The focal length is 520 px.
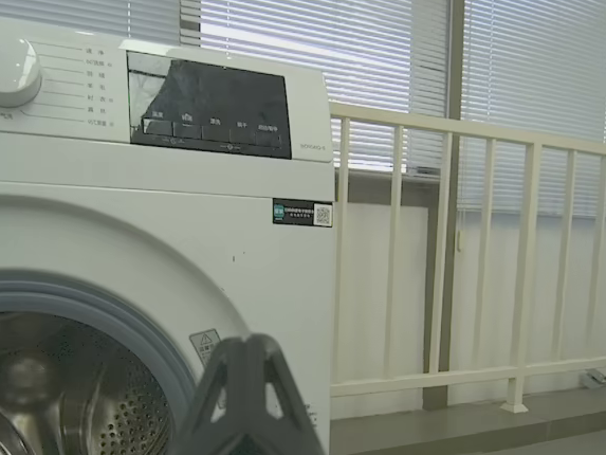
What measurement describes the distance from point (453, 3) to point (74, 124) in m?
1.37

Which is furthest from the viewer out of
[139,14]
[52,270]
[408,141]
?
[408,141]

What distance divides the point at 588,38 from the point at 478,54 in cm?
45.1

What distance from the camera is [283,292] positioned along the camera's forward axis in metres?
0.48

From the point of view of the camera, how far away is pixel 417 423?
1.49m

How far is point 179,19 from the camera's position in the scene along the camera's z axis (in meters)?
1.19

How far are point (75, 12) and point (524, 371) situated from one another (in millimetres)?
1478

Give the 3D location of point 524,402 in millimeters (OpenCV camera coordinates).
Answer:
(668, 535, 1631)

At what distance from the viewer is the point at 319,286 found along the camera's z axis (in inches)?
19.65

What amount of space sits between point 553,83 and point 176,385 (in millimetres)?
1607

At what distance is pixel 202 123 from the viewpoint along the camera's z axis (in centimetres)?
45.0

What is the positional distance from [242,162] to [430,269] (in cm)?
110.7

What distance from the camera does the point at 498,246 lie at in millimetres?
1532

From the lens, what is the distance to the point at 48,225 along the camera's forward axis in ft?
1.32

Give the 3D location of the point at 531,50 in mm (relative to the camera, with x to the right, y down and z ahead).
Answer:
(668, -518, 1639)

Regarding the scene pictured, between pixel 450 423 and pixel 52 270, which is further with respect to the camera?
pixel 450 423

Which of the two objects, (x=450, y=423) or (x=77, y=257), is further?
(x=450, y=423)

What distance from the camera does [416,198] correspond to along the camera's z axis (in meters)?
1.44

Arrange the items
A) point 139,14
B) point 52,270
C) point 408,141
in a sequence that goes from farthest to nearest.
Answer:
point 408,141
point 139,14
point 52,270

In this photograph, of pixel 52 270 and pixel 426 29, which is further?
pixel 426 29

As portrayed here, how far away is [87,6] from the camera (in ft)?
3.63

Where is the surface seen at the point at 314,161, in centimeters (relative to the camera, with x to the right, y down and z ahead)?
(1.0, -6.0, 49.8)

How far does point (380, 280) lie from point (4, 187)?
115.2 cm
